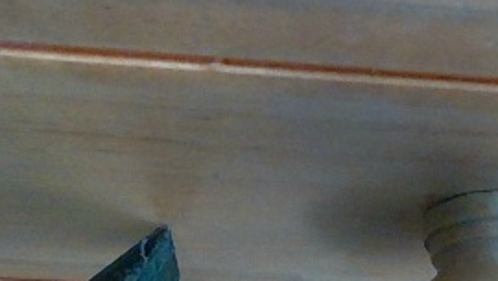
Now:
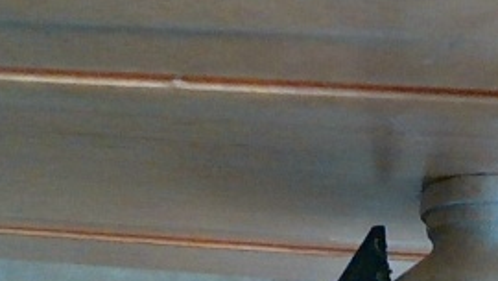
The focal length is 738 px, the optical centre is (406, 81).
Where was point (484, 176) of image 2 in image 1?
moved
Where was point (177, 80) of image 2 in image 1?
moved
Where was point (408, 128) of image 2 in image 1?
moved
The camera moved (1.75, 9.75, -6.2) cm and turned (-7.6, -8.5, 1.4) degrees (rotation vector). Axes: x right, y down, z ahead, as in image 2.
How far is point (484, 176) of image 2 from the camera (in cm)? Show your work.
In image 1: it moved, so can't triangulate
Estimated depth ≈ 9.0 cm
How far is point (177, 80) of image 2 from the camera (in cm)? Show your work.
In image 1: it moved, so can't triangulate
Estimated depth ≈ 7.0 cm
